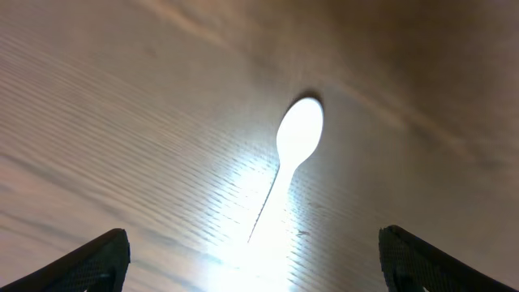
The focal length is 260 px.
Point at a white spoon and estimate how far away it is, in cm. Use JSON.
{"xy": [300, 130], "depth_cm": 21.8}
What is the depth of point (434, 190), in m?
0.219
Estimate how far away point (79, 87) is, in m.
0.236
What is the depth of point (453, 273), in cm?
6.1
